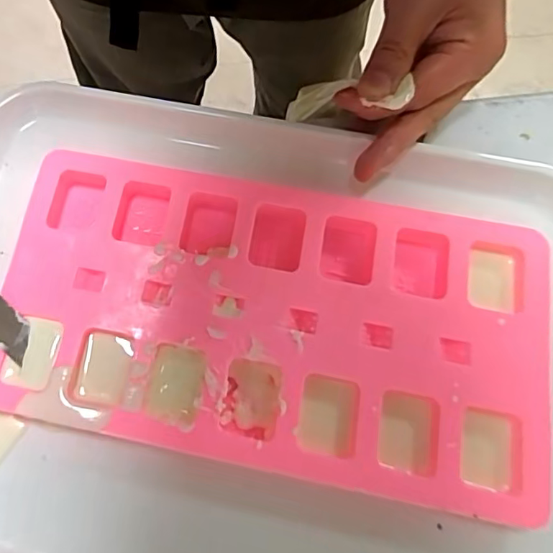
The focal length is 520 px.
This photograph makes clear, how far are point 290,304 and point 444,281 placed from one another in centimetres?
8.5

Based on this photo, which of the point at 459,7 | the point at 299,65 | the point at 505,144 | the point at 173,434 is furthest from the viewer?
the point at 299,65

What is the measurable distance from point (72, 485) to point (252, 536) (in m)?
0.096

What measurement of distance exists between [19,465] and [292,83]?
0.540 m

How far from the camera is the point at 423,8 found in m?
0.293

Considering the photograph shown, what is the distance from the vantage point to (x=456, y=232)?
1.006ft

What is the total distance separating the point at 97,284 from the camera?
0.277m

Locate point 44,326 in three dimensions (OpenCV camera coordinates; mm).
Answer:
(-126, 27, 269)

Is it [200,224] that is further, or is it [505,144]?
[505,144]

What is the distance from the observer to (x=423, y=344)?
0.290m

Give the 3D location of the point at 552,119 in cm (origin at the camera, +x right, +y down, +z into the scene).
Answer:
(17.2, -10.2, 35.9)

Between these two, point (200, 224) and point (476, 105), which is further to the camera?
point (476, 105)

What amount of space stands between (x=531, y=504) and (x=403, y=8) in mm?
261

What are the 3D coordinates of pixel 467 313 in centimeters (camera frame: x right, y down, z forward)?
(9.7, 1.8, 29.5)

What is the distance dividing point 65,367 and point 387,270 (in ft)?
0.593

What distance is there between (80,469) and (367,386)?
15.5 centimetres

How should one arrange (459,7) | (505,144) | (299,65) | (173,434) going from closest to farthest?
(173,434) → (459,7) → (505,144) → (299,65)

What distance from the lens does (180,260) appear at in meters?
0.285

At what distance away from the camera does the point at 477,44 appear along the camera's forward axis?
0.961 ft

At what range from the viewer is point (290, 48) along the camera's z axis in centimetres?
63.3

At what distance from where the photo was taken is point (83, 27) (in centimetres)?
59.5

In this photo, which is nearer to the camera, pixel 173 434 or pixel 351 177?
pixel 173 434

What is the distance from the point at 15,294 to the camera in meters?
0.268
